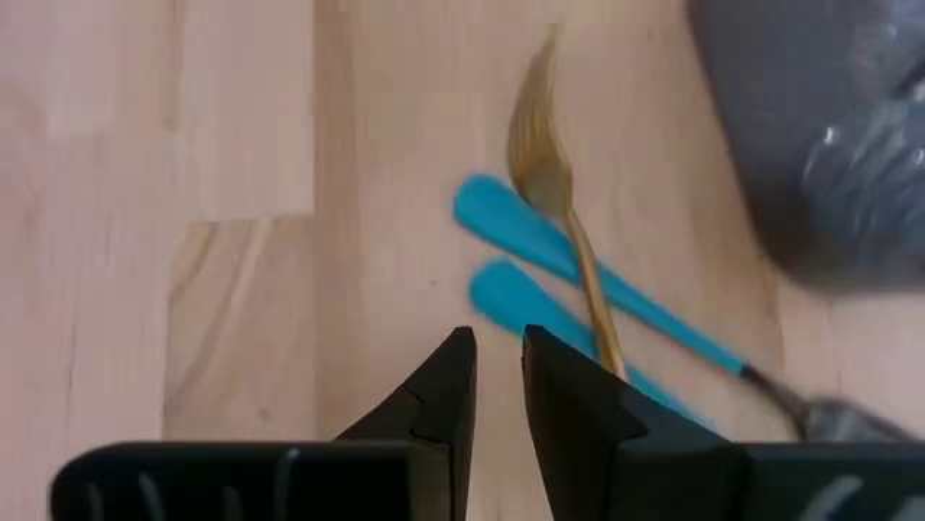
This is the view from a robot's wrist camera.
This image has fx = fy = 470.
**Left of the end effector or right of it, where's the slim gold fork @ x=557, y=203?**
right

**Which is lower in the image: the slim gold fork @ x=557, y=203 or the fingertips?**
the fingertips

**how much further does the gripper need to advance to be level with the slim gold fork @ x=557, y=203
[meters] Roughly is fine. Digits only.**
0.05

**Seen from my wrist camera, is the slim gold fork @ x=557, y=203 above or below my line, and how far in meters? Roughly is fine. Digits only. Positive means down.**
-0.02

